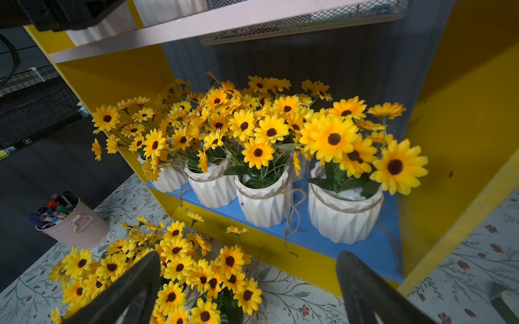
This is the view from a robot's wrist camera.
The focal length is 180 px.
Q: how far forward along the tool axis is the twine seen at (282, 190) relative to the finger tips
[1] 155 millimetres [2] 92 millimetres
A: 1
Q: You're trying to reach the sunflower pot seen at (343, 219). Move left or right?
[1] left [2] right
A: 2
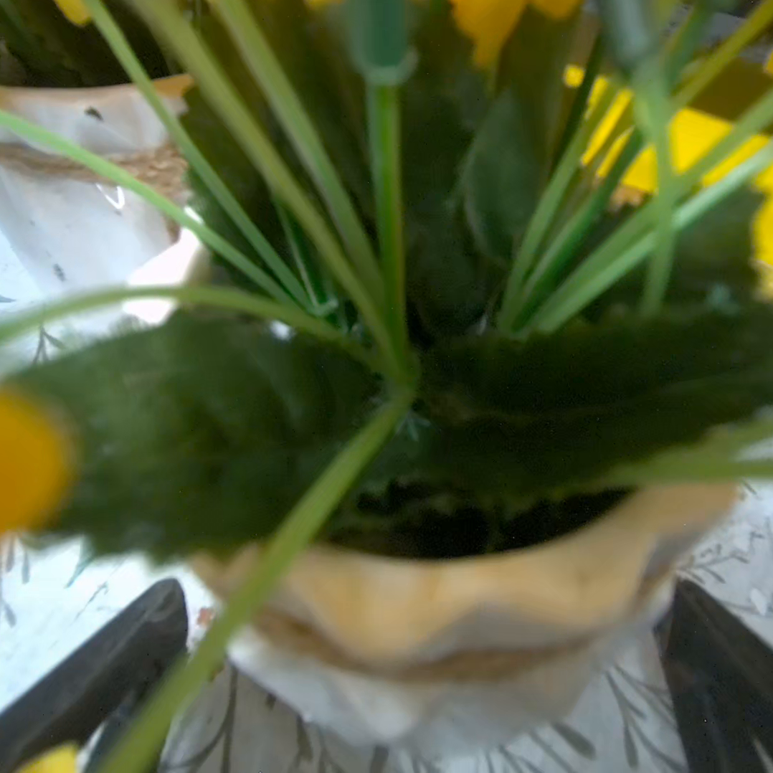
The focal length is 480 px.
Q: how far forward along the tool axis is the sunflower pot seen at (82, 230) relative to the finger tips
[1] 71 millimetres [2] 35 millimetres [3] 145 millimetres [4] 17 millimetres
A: 1
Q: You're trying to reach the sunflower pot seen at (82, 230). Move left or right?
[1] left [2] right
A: 1
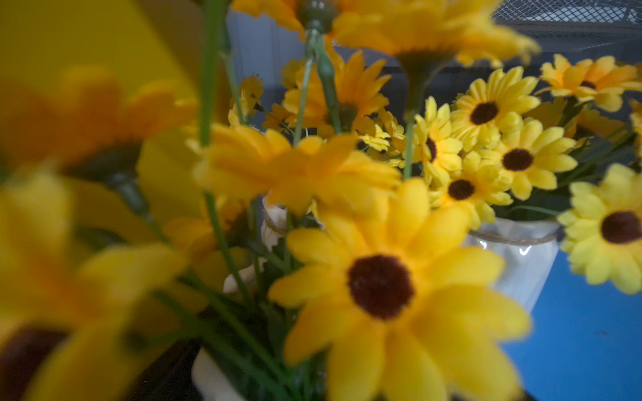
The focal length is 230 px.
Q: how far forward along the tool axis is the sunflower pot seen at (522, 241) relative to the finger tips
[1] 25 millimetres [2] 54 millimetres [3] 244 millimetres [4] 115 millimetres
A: 2
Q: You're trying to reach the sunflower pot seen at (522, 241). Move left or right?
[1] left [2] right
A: 2
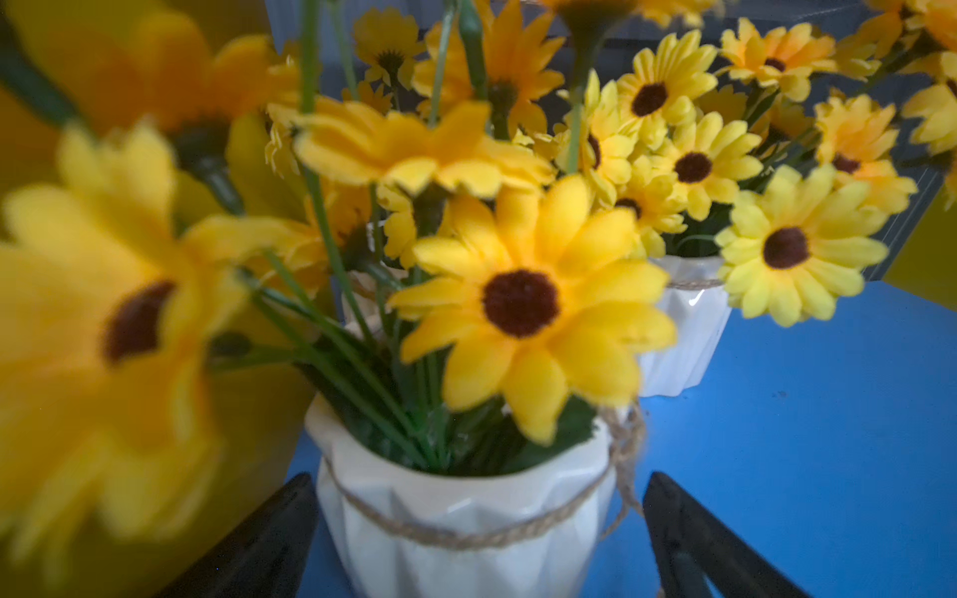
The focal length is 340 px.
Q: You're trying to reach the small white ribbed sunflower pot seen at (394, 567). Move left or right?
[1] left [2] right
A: 1
